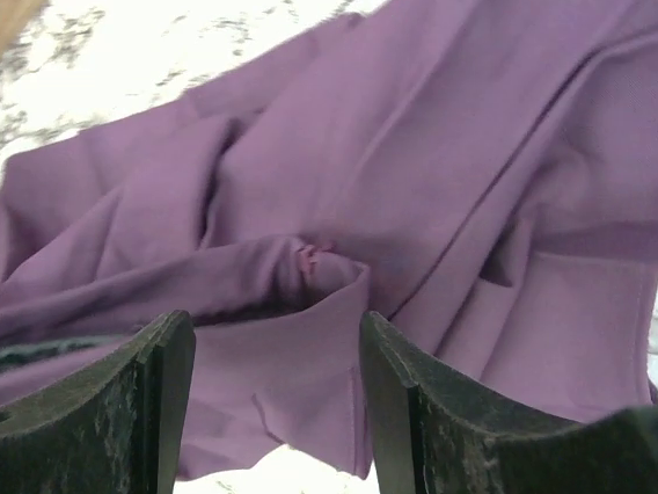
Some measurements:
Q: whats closer to the camera point x=97, y=385 or point x=161, y=29
A: point x=97, y=385
Q: distance camera point x=311, y=418
Answer in meters.
A: 0.250 metres
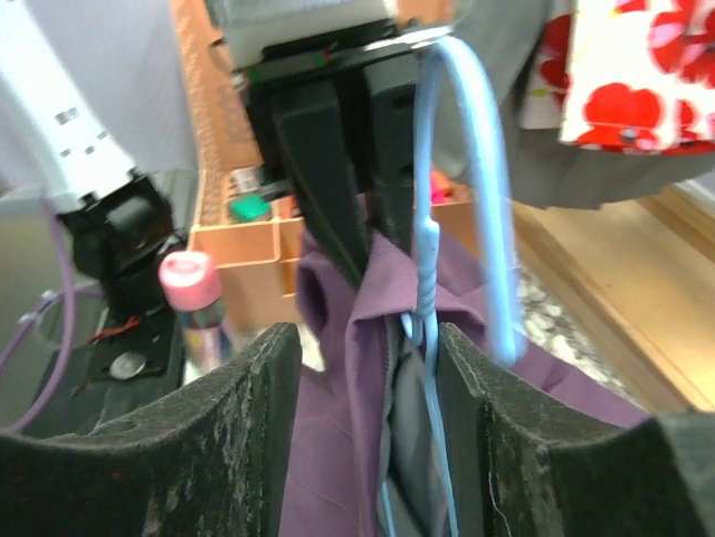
Q: whats closer to the camera point x=101, y=376 or point x=84, y=40
A: point x=101, y=376
Q: distance camera point x=534, y=55
Answer in meters.
A: 0.352 metres
